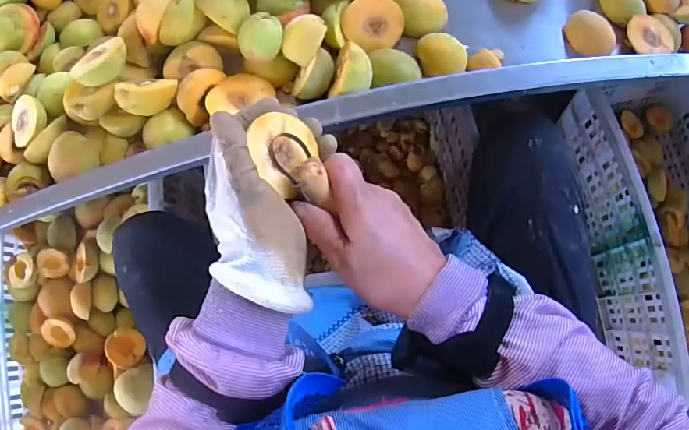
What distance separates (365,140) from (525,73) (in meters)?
0.474

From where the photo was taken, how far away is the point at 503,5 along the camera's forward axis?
0.504 meters

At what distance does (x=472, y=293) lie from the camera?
0.280 meters

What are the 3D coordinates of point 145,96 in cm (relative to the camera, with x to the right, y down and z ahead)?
(-19.3, -12.5, 44.4)

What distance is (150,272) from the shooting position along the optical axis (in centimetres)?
43.8

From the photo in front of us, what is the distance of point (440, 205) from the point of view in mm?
835

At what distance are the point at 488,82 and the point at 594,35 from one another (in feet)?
0.575

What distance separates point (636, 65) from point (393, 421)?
43.3 cm

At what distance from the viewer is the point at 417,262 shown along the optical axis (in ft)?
0.955

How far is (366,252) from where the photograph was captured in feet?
0.956

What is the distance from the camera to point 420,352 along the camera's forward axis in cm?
31.9

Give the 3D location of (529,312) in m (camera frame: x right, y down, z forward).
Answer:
(0.119, 0.057, 0.285)

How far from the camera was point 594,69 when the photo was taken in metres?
0.426

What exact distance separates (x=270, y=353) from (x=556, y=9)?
1.646 ft

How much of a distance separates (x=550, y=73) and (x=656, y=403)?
30.8 cm

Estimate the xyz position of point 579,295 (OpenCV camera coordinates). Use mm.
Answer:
(216, 64, 394)

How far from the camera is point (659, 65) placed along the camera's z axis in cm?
41.3
